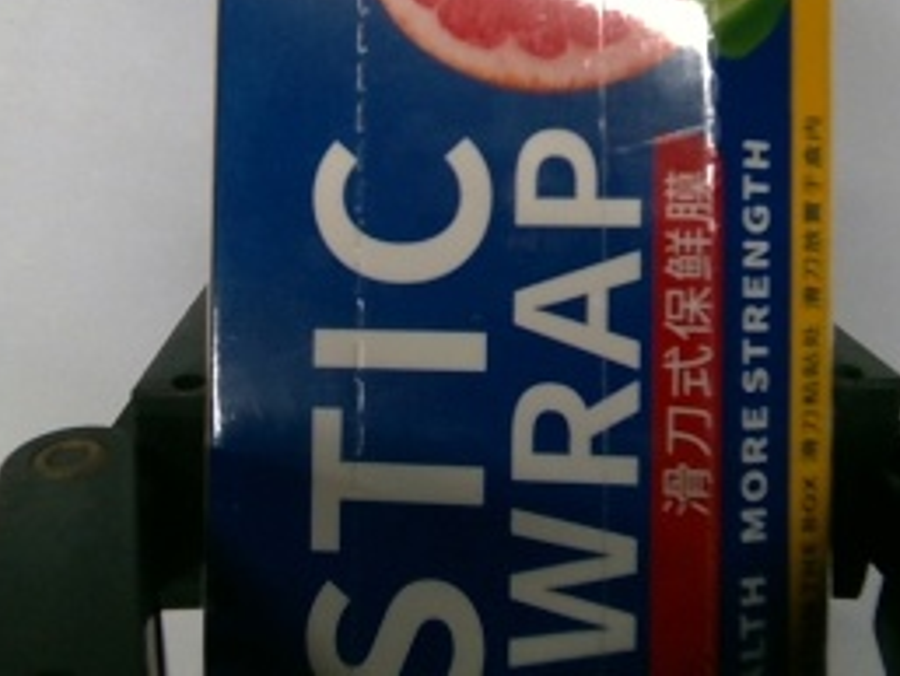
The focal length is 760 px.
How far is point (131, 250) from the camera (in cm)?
12.3
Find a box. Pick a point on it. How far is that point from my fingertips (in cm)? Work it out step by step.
Where the fingertips would meet: at (479, 299), depth ~ 11.2 cm
Box: at (520, 302), depth ~ 5.8 cm
Ahead = object depth - fingertip depth = 5.8 - 11.2 = -5.4 cm
Right of the fingertips ~ -0.1 cm
Down from the fingertips ~ -0.3 cm
Total distance = sqrt(ahead**2 + right**2 + down**2) = sqrt((-5.4)**2 + (-0.1)**2 + (-0.3)**2) = 5.4 cm
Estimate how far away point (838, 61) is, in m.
0.12
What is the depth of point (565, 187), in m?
0.06
